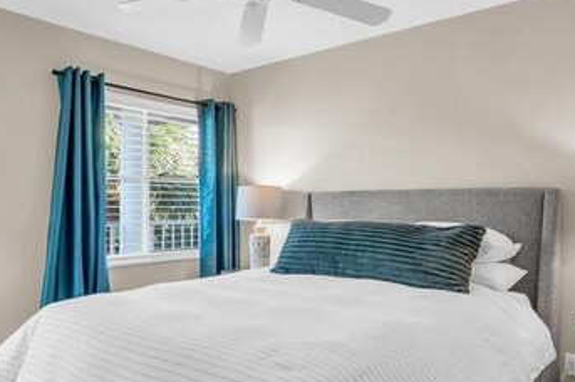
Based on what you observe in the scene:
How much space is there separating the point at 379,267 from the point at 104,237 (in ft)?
6.62

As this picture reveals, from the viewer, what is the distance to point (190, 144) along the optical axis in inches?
173

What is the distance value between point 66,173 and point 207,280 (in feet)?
4.40

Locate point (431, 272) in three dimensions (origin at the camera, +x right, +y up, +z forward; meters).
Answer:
(0.72, -0.41, 2.52)

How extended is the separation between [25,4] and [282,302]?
244cm

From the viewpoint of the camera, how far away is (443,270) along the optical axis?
8.22 feet

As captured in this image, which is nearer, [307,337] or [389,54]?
[307,337]

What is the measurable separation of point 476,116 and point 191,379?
2.59 meters

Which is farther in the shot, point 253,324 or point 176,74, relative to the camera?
point 176,74

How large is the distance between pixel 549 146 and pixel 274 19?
6.20 feet

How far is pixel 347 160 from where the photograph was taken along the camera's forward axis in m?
3.86

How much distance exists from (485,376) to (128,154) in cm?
308

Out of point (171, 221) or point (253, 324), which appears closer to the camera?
point (253, 324)

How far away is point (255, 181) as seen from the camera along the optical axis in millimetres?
4502

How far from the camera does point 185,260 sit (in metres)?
4.25

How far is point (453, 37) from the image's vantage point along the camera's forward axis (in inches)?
132

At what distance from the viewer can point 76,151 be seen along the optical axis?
332 centimetres

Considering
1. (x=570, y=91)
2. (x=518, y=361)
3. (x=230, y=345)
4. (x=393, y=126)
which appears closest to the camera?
(x=230, y=345)

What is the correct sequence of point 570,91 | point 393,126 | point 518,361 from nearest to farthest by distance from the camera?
point 518,361 → point 570,91 → point 393,126

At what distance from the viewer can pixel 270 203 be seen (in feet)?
13.1

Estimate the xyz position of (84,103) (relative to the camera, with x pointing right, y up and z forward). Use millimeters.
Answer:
(-1418, 608, 3406)

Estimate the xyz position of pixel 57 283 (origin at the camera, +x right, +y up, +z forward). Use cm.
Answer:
(-154, -63, 322)

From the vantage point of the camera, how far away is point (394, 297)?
90.1 inches
